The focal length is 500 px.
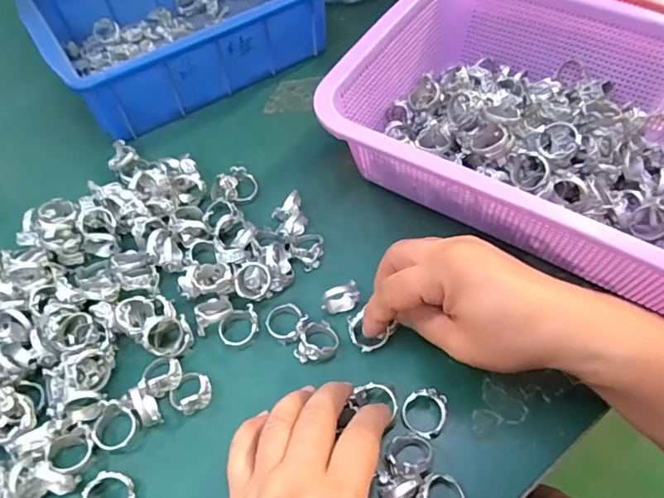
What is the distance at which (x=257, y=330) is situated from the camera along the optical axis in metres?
0.324

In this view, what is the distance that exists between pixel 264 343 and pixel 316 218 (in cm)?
10.6

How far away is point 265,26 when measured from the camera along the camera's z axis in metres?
0.431

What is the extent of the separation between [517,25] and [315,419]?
35.4 cm

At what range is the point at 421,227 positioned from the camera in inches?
14.65

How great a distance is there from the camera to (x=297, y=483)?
0.762ft

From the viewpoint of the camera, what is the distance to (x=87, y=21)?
492 mm

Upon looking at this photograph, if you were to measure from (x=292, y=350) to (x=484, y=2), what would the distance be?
325 mm

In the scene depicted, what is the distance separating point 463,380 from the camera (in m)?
0.308

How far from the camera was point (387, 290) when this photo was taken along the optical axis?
27.6cm

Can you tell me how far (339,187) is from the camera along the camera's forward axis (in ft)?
1.301

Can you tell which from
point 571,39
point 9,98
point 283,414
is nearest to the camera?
point 283,414

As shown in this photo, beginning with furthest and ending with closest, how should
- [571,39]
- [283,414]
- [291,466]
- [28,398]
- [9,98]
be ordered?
[9,98] → [571,39] → [28,398] → [283,414] → [291,466]

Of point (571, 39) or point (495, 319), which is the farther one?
point (571, 39)

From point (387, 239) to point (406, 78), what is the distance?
0.145 m

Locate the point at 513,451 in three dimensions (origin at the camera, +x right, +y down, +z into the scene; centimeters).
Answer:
(10.5, 11.7, 28.7)

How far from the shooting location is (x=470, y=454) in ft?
0.942

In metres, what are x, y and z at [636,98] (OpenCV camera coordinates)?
(0.241, -0.120, 0.394)

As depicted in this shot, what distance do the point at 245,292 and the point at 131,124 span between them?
19.7 centimetres

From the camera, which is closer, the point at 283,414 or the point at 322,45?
the point at 283,414

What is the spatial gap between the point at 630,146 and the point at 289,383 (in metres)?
0.293

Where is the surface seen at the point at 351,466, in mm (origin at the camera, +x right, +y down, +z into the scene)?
(9, 105, 240)
